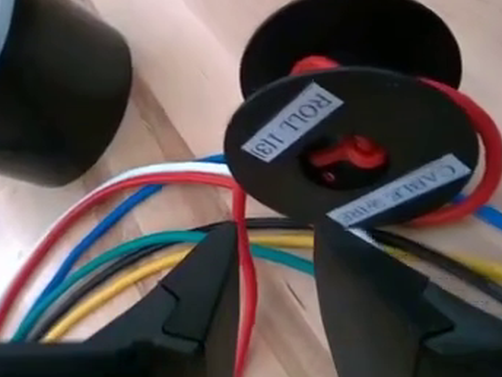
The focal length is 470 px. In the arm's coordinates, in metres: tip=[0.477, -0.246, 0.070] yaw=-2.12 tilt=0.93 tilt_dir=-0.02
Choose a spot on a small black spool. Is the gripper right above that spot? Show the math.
Small black spool: at (364, 101)
Going straight down, the gripper lands at: (373, 282)
Gap right in the image ~ 0.024 m
Gap up in the image ~ 0.030 m
Image right, in the arm's axes = (cos(yaw), sin(yaw)) = (cos(-2.12), sin(-2.12)) = (-0.522, -0.853)
Image up, in the arm's axes = (-sin(yaw), cos(yaw)) = (0.853, -0.522)
Move = gap right * image right + gap up * image up = 0.024 * (-0.522, -0.853) + 0.030 * (0.853, -0.522) = (0.013, -0.036) m
Target = tip + move = (0.477, -0.246) + (0.013, -0.036) = (0.490, -0.282) m
Length of the move = sqrt(0.013**2 + (-0.036)**2) = 0.038 m
Lined up (within 0.02 m)? 0.038 >= 0.02, so no
